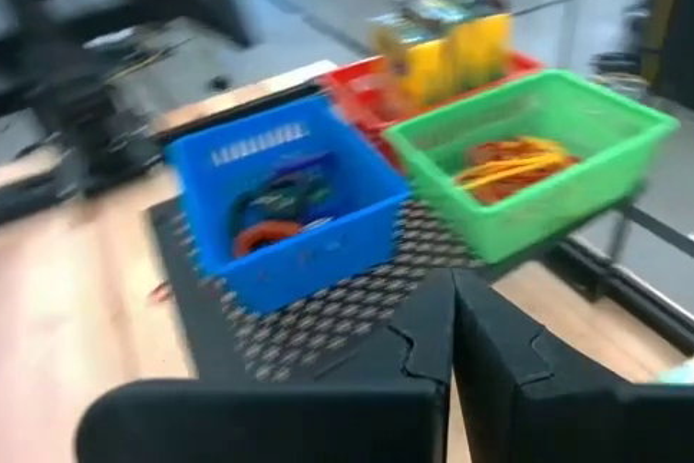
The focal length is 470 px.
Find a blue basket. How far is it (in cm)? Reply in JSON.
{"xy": [227, 156], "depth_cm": 34.5}
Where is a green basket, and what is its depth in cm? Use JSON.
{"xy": [549, 105], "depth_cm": 36.8}
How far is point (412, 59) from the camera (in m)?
0.324
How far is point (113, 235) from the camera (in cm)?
55.9
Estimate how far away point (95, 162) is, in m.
0.617
